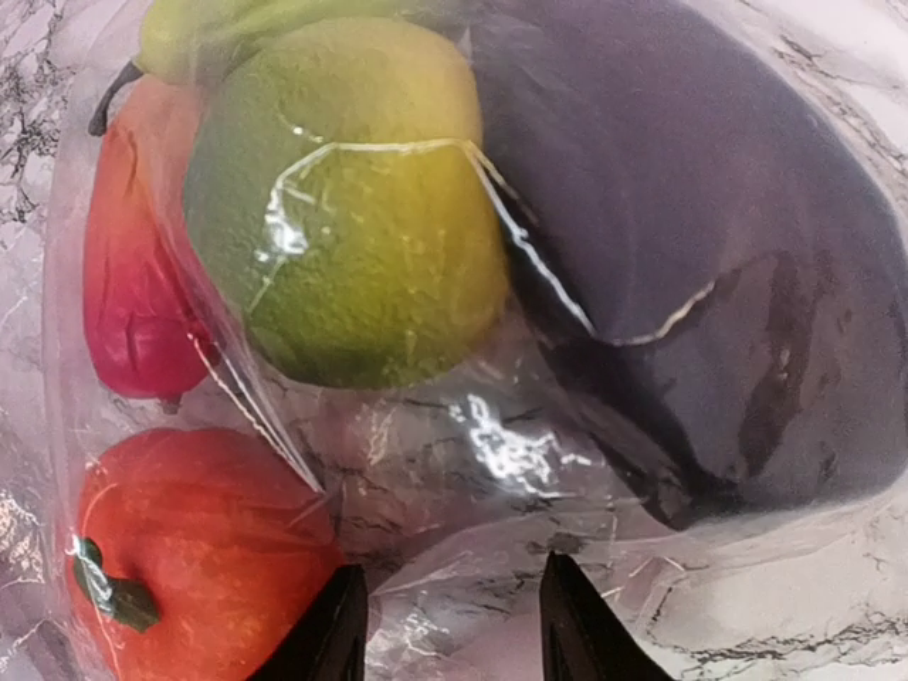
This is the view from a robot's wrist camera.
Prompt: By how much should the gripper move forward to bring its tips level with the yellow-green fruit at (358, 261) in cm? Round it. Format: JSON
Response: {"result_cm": 1}

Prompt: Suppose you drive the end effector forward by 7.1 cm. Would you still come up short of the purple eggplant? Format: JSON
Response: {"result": false}

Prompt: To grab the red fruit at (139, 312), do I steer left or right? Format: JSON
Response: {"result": "left"}

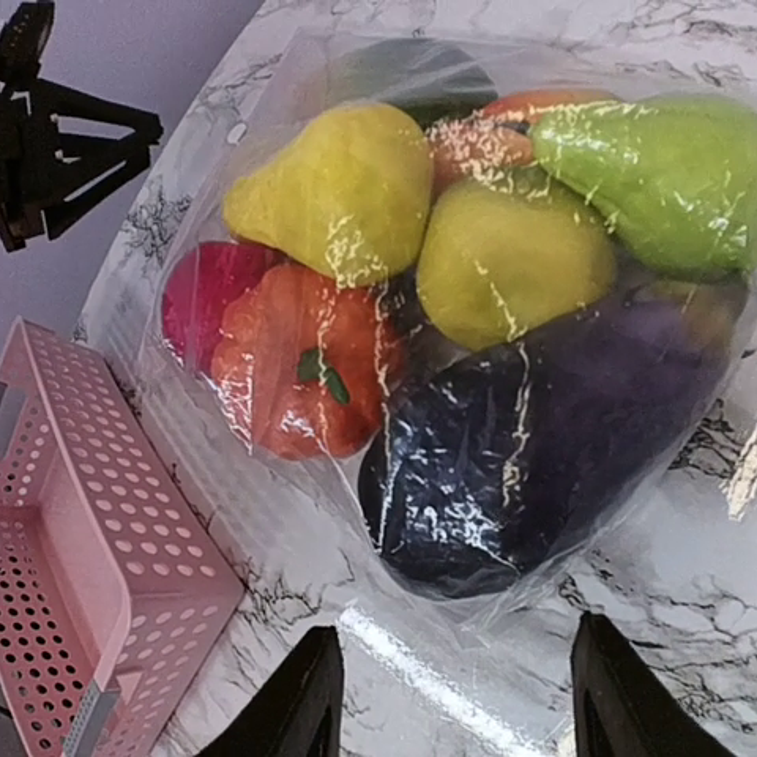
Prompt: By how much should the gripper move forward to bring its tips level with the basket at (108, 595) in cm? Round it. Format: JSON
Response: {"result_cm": 16}

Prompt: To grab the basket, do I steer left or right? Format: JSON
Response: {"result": "left"}

